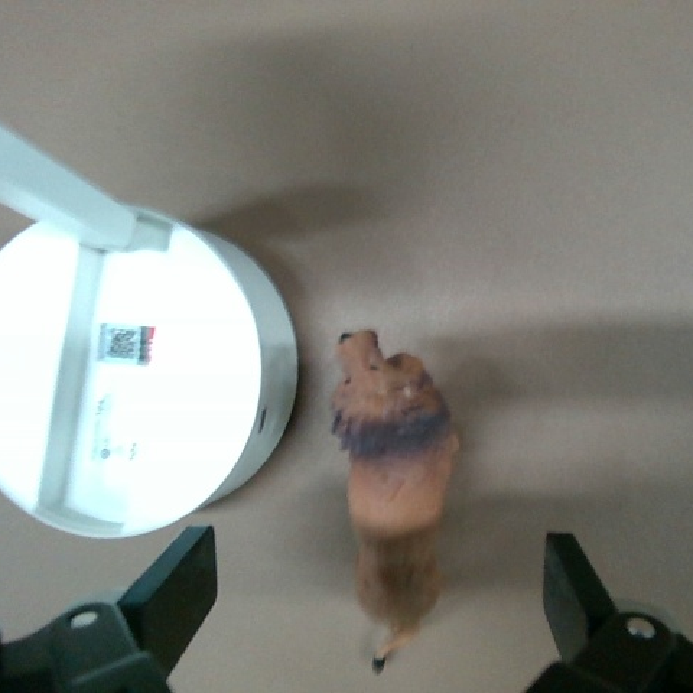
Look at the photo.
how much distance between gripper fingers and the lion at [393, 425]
roughly 1.9 in

